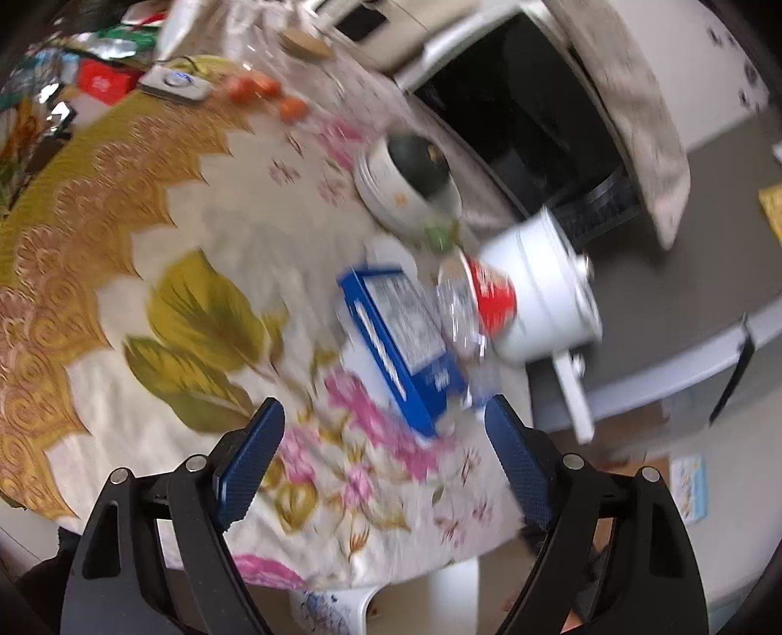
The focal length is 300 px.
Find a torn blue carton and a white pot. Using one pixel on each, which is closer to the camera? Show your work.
Torn blue carton: at (389, 314), depth ≈ 27.8 cm
White pot: at (557, 316), depth ≈ 37.8 cm
Comparison: 27.8 < 37.8
Answer: torn blue carton
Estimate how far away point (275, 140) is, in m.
0.32
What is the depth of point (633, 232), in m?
0.56
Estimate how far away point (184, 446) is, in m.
0.15
